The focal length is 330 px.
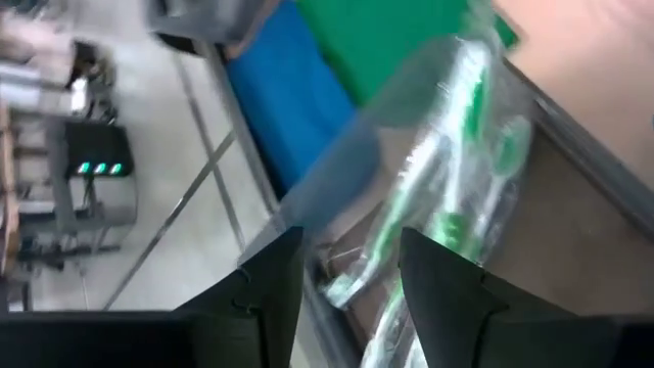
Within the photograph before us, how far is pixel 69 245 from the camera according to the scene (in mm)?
3205

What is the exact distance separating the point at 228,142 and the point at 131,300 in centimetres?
225.3

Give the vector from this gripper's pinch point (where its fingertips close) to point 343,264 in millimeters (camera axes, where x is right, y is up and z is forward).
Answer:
(1, -40, 145)

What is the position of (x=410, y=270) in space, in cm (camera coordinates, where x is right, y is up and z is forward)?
(2.3, -2.3, 9.3)

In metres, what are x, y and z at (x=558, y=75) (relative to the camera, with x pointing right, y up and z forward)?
(0.115, 0.056, 0.165)

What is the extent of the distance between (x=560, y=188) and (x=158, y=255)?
9.942 feet

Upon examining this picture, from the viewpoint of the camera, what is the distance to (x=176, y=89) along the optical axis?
8.028 feet

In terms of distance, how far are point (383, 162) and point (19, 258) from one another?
3907 millimetres

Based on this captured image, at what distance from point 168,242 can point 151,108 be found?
1.136 meters

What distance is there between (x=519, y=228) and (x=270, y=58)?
25.2 centimetres

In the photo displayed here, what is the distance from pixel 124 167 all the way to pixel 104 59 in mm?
1477

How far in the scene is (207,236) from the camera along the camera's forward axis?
2.162 meters

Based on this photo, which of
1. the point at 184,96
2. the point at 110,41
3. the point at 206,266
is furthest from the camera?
the point at 110,41

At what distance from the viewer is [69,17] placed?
4135 mm

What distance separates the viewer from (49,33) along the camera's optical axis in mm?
3706

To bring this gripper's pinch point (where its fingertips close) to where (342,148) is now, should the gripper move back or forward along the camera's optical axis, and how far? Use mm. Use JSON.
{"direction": "forward", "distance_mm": 55}

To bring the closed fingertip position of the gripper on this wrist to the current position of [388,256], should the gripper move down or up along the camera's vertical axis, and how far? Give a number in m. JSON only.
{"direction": "down", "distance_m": 0.026}

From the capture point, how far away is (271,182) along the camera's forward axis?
0.984 feet

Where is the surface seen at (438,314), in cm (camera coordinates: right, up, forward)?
(2.6, -3.0, 7.7)

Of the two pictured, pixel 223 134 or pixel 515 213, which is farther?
pixel 223 134

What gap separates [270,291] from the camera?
64 millimetres

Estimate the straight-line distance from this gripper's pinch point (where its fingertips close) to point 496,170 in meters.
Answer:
0.097

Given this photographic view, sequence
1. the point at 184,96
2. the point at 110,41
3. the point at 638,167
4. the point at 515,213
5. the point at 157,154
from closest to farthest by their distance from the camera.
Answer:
the point at 638,167, the point at 515,213, the point at 184,96, the point at 157,154, the point at 110,41

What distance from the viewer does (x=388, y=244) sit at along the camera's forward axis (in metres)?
0.206

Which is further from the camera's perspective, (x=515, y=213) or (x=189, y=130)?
(x=189, y=130)

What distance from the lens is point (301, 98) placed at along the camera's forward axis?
284 mm

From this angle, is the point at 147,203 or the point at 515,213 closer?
the point at 515,213
